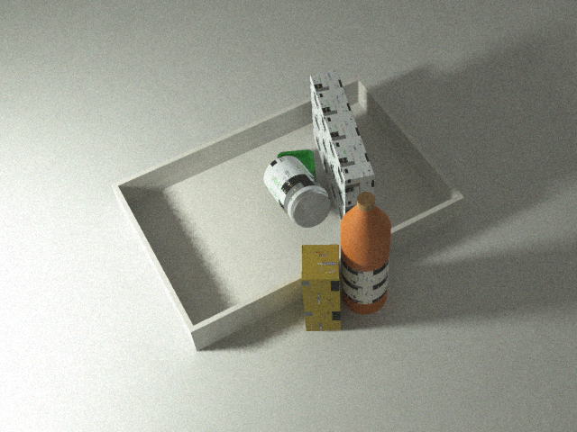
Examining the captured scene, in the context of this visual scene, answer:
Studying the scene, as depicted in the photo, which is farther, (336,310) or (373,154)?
(373,154)

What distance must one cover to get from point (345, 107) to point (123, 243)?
537 millimetres

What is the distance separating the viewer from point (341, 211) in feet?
5.609

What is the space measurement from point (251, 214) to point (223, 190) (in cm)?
9.2

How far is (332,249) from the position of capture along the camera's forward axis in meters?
1.497

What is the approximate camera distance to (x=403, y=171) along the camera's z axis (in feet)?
5.990

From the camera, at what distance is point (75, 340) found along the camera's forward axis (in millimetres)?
1637

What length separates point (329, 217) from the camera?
176.7 cm

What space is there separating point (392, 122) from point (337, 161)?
26.4cm

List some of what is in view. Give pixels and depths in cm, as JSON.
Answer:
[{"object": "box", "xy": [321, 287], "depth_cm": 148.5}]

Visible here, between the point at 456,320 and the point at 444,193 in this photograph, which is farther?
the point at 444,193

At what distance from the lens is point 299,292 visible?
1.637m

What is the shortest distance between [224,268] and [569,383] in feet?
2.258

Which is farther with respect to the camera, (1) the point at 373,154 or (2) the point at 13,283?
(1) the point at 373,154

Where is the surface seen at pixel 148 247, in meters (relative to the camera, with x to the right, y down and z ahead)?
(-0.275, 0.061, 1.664)

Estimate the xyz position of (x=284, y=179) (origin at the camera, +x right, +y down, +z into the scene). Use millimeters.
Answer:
(-8, -72, 1681)

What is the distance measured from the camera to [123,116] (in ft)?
6.487

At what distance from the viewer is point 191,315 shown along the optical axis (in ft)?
5.415
